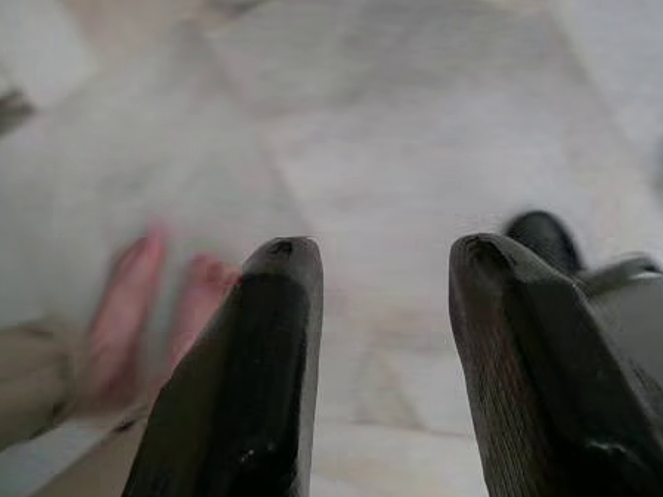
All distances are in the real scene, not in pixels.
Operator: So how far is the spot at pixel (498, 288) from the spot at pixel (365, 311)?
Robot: 60.2 cm.
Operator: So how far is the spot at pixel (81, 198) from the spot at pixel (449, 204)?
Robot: 49.7 cm.
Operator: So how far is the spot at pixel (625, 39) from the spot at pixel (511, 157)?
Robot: 15.7 cm.
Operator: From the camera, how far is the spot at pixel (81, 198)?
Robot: 81.1 cm.
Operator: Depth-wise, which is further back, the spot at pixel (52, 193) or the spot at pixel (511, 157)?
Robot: The spot at pixel (52, 193).
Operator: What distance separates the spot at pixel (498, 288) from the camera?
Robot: 7.7 cm.
